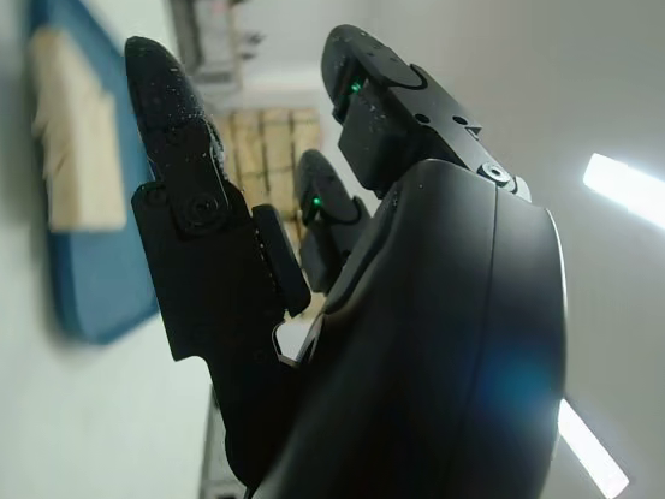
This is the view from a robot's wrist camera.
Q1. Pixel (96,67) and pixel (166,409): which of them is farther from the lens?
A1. Pixel (166,409).

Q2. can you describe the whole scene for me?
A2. a black robotic gripper with several fingers fills the middle of the view, with small green lights glowing on a couple of them. to the left there's a blurry blue flat thing with a pale tan piece on it, resting on a whitish surface. the background is out of focus, with a stack of tan blocky shapes and bright white lights on the right.

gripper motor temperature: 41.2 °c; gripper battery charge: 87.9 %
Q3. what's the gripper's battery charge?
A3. 87.9 %

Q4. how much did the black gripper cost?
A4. can't tell the price from a photo.

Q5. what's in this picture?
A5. a close-up of a black robotic gripper in a bright room, with a blurry blue flat object holding something tan off to the left.

